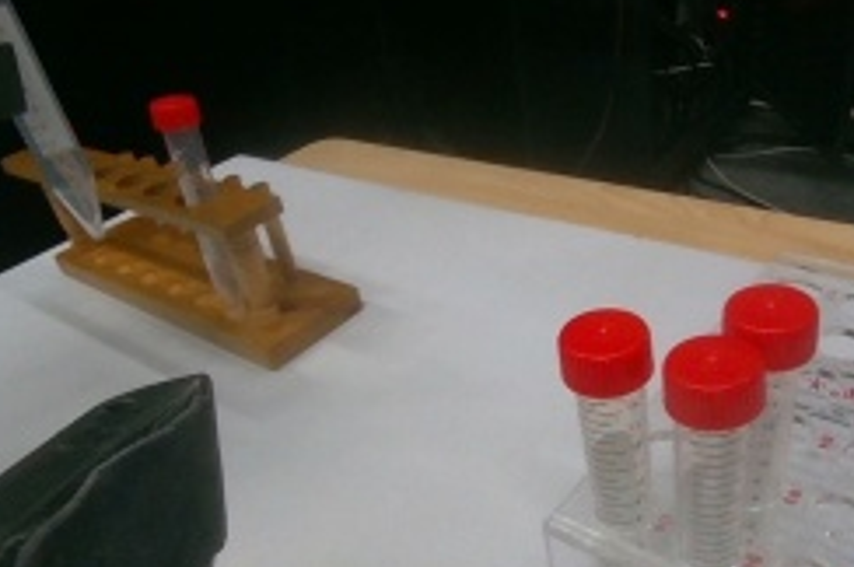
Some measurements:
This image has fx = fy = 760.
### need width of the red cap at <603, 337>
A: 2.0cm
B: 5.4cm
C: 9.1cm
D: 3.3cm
A: 2.0cm

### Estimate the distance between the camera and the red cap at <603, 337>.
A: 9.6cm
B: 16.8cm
B: 16.8cm

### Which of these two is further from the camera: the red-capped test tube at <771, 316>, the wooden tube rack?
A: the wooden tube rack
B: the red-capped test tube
A: the wooden tube rack

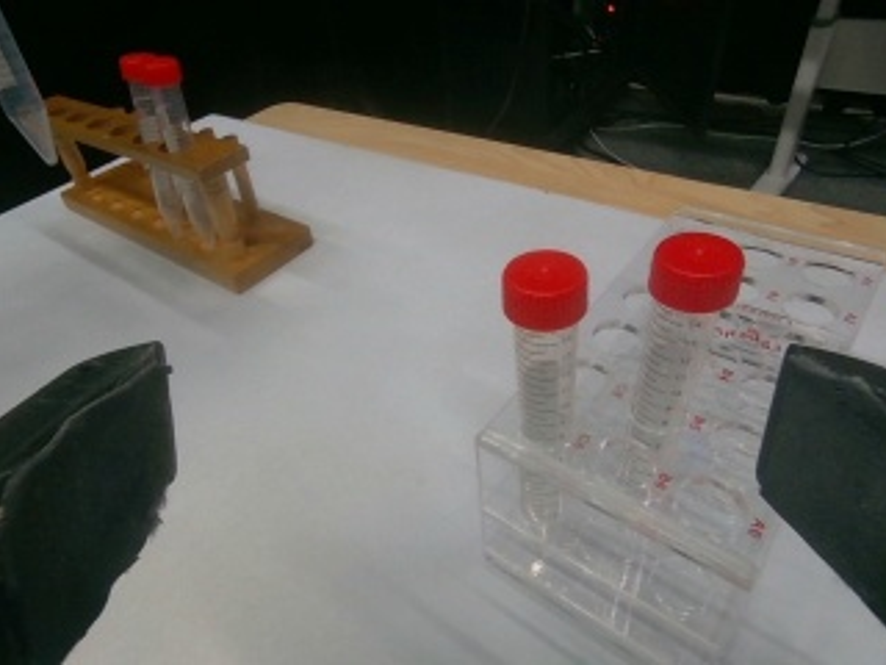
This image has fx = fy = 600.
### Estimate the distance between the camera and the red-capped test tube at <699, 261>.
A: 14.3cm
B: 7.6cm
A: 14.3cm

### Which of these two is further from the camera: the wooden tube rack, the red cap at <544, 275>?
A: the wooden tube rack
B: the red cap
A: the wooden tube rack

